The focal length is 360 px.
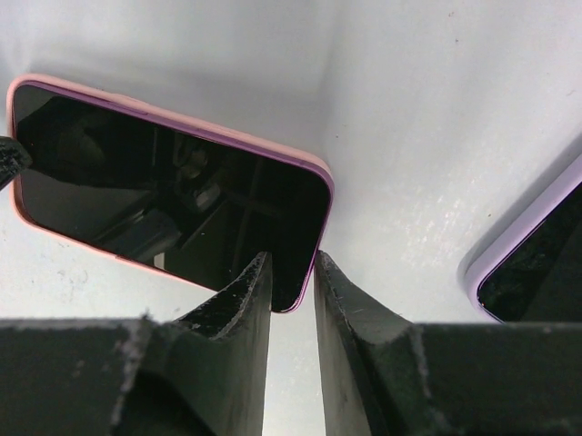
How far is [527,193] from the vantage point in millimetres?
148

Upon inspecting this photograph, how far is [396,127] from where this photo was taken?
149mm

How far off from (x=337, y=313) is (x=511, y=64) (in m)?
0.12

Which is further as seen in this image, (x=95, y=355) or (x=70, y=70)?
(x=70, y=70)

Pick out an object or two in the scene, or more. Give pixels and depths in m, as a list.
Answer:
- salmon-pink phone case (182, 121): 0.156 m

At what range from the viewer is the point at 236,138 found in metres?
0.15

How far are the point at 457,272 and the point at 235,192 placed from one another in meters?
0.11

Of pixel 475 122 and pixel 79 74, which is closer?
pixel 475 122

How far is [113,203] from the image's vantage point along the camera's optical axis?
0.550 ft

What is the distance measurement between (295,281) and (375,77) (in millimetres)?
93

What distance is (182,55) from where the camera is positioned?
0.506 feet

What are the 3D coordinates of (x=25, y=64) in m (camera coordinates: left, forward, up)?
(0.125, 0.167, 0.068)

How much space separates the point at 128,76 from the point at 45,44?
1.61 inches

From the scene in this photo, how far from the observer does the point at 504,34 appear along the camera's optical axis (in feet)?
0.44

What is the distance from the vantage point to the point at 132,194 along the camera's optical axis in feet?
0.54

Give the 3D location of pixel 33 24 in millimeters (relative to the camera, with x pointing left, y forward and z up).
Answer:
(116, 161, 83)

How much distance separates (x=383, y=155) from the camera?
6.02 inches
